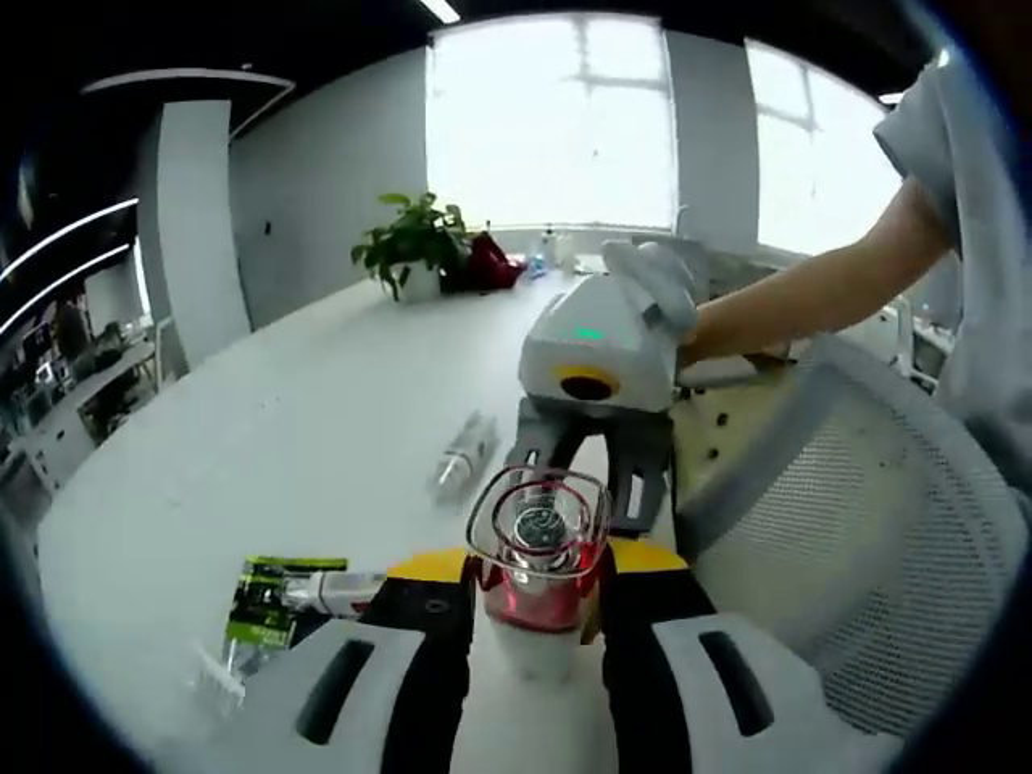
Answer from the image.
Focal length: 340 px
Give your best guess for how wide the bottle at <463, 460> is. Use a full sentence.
The physical width of the bottle at <463, 460> comes out to 0.040 meters.
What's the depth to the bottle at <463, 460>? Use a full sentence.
The camera sees the bottle at <463, 460> at a depth of 0.319 meters.
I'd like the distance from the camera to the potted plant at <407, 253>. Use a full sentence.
The distance from the camera to the potted plant at <407, 253> comes out to 0.886 meters.
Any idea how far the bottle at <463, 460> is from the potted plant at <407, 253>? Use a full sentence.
The estimated distance from the potted plant at <407, 253> to the bottle at <463, 460> is 0.775 meters.
